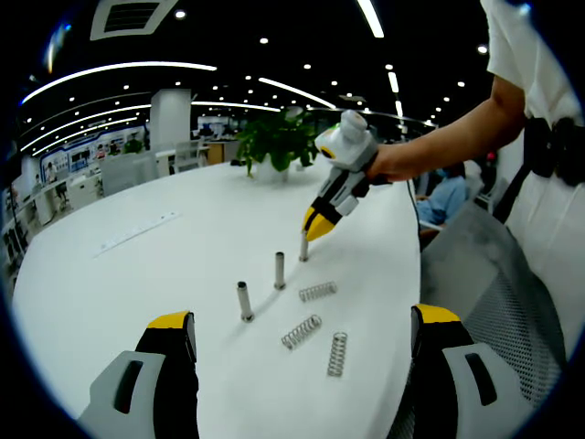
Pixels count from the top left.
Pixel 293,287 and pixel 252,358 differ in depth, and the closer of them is pixel 252,358.
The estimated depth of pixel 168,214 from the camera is 46.3cm.
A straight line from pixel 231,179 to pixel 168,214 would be 39.6cm long.
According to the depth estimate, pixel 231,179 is 81.4cm from the camera.
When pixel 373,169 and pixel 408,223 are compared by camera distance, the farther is pixel 408,223.
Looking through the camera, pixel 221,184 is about 73.8cm away.
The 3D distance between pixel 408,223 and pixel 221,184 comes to 69.7cm.
